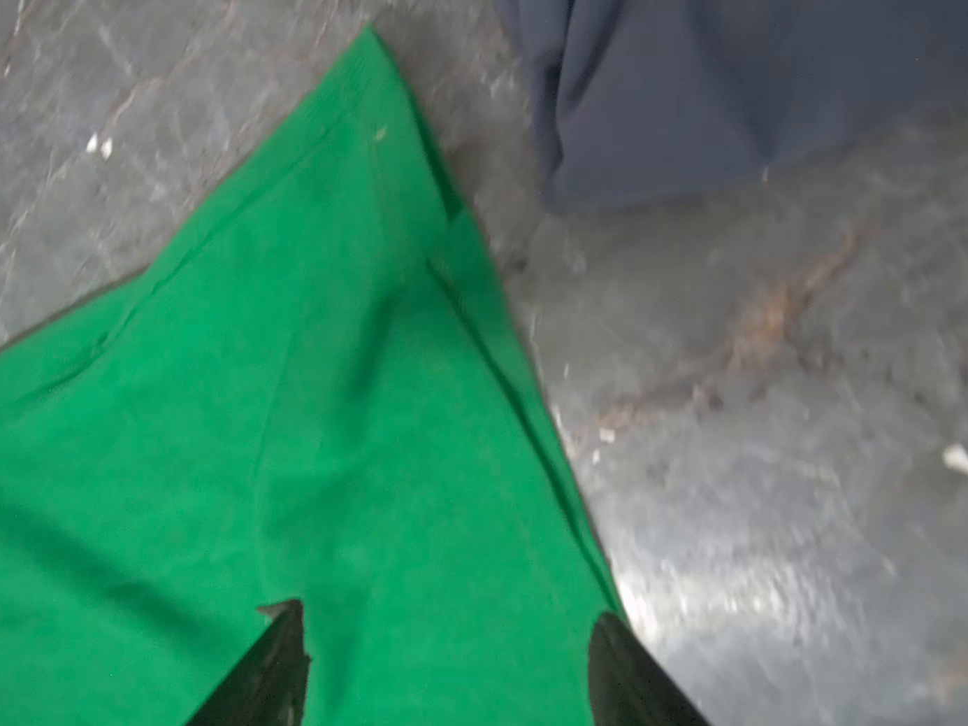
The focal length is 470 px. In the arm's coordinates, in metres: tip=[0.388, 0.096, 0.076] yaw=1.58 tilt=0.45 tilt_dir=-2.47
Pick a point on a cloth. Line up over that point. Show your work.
Cloth: pixel (275, 426)
Going straight down, the gripper lands at: (501, 509)
Gap right in the image ≈ -0.082 m
Gap up in the image ≈ 0.022 m
Image right, in the arm's axes = (cos(yaw), sin(yaw)) = (cos(1.58), sin(1.58)) = (-0.009, 1.000)
Image up, in the arm's axes = (-sin(yaw), cos(yaw)) = (-1.000, -0.009)
Move = gap right · image right + gap up · image up = -0.082 · (-0.009, 1.000) + 0.022 · (-1.000, -0.009) = (-0.021, -0.082) m
Goal = tip + move = (0.388, 0.096) + (-0.021, -0.082) = (0.367, 0.014) m
Distance to move = √((-0.021)² + (-0.082)²) = 0.085 m
Lined up before the move (within 0.02 m)? 0.085 ≥ 0.02, so no
